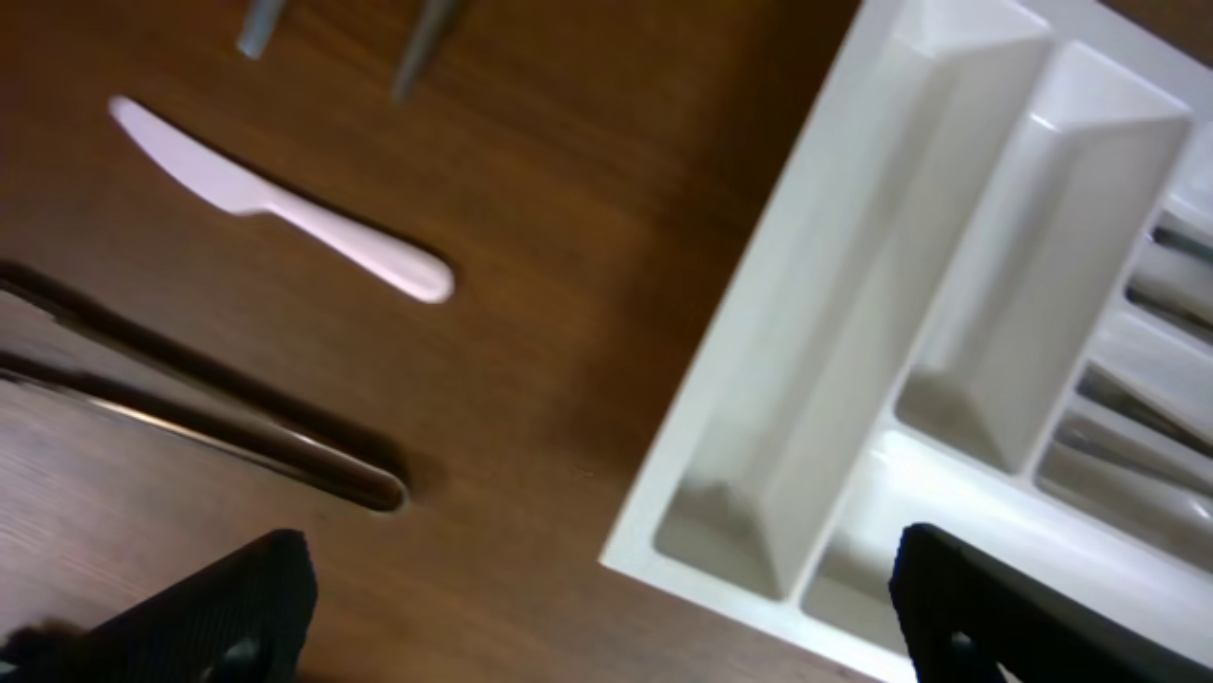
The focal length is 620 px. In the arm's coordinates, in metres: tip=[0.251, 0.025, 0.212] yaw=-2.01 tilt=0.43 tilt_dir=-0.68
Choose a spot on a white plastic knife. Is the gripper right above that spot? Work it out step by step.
White plastic knife: at (241, 192)
Going straight down, the gripper lands at: (559, 392)
Gap right in the picture ≈ -0.152 m
Gap up in the picture ≈ 0.097 m
Picture right, in the arm's axes = (cos(yaw), sin(yaw)) = (cos(-2.01), sin(-2.01)) = (-0.425, -0.905)
Picture up, in the arm's axes = (-sin(yaw), cos(yaw)) = (0.905, -0.425)
Move = gap right * picture right + gap up * picture up = -0.152 * (-0.425, -0.905) + 0.097 * (0.905, -0.425) = (0.152, 0.096) m
New position = tip + move = (0.251, 0.025) + (0.152, 0.096) = (0.403, 0.121) m
Length of the move = sqrt(0.152^2 + 0.096^2) = 0.180 m
Lined up (within 0.02 m)? 0.180 >= 0.02, so no
